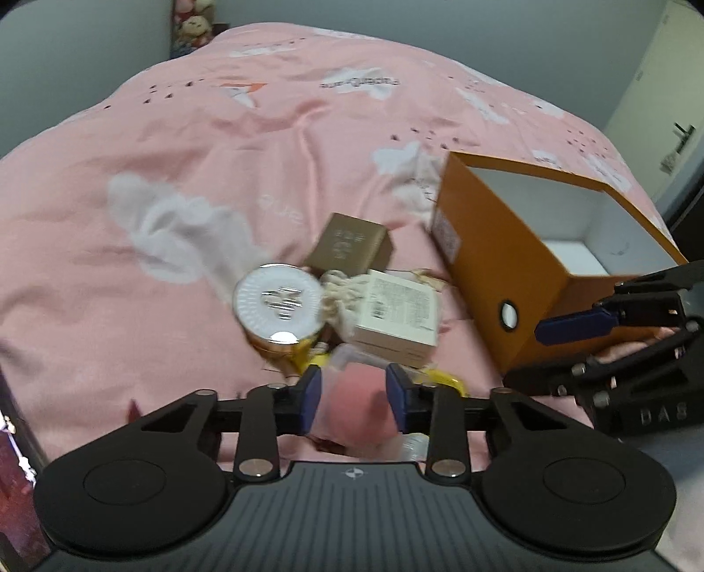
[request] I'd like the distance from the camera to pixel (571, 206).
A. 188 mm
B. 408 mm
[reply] B
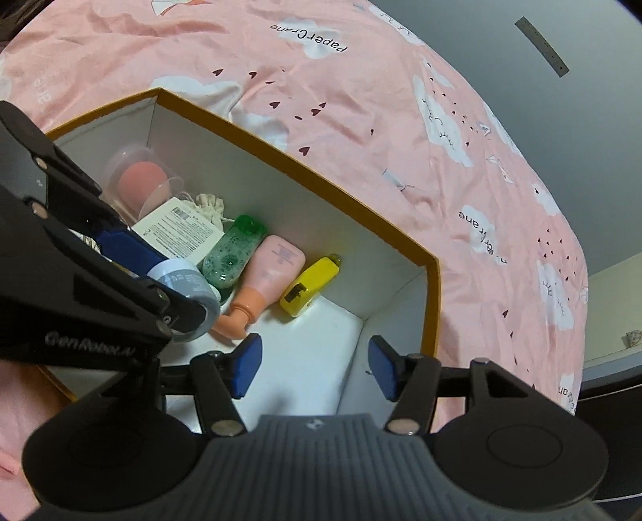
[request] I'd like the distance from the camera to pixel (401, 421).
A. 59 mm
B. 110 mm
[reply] A
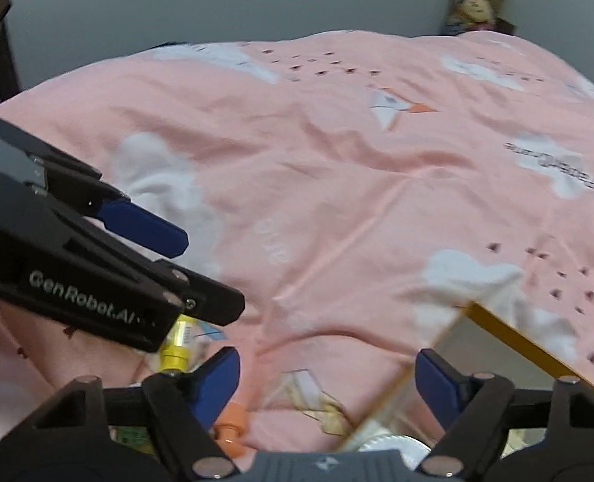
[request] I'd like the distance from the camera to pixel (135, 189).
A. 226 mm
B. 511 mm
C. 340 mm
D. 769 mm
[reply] C
